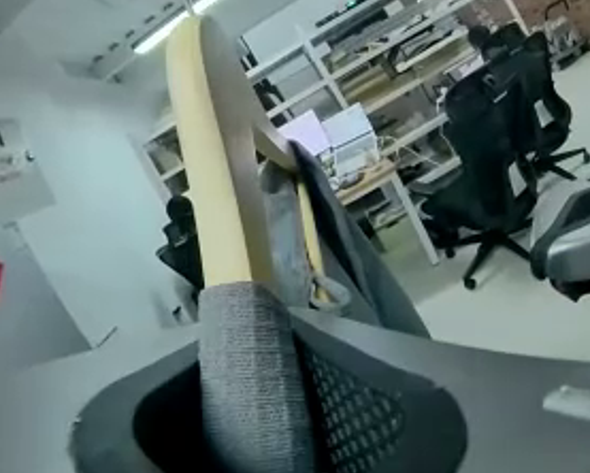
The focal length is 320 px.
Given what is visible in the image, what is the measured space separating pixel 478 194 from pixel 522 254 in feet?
1.644

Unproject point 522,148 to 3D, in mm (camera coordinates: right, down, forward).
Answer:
(1098, -350, 1372)

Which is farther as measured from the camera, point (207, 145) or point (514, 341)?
point (514, 341)

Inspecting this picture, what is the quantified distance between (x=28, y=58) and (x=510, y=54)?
3088mm

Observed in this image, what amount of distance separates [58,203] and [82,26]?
1558 millimetres

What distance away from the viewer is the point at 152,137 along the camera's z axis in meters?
2.830

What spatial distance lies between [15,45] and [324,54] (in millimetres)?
2553

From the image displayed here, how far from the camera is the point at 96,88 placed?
7.841 ft

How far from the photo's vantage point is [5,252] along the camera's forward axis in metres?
0.877

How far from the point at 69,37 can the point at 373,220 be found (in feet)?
9.686

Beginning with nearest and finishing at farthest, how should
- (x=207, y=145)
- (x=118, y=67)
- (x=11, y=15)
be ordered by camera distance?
(x=207, y=145)
(x=11, y=15)
(x=118, y=67)

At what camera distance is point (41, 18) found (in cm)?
145.6

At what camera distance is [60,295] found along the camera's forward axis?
1.375 metres

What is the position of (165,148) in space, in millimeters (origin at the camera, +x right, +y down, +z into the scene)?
(-1296, -843, 2957)

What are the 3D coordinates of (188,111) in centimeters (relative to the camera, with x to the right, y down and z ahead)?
(-2.8, -3.2, 7.6)

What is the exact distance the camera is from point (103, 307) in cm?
164.5

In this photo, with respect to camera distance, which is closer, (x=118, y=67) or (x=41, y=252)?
(x=41, y=252)

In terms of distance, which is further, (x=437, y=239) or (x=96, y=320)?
(x=437, y=239)

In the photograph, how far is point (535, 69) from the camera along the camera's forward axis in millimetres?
1220

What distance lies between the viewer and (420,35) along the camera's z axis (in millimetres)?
2475

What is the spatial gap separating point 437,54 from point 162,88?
312.1cm

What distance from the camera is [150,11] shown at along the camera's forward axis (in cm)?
222.5

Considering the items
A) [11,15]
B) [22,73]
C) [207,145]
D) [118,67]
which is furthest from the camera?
[118,67]
